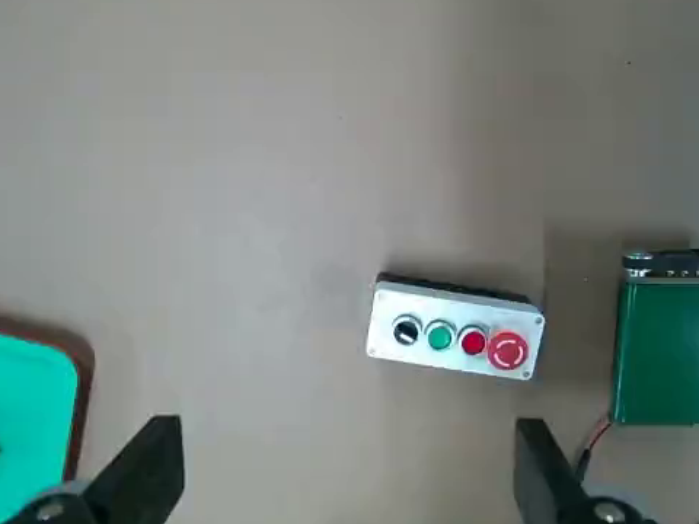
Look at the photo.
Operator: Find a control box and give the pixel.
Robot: (455,329)
